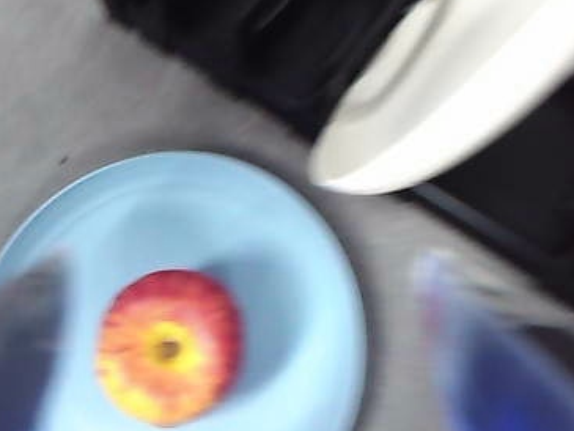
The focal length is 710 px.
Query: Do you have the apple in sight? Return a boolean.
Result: True
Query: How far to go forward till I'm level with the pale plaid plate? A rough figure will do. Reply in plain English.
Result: No pale plaid plate in view, so I can't say.
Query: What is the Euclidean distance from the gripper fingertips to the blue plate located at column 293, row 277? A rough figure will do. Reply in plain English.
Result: Measured from the fingertips, the blue plate located at column 293, row 277 is 25 cm away.
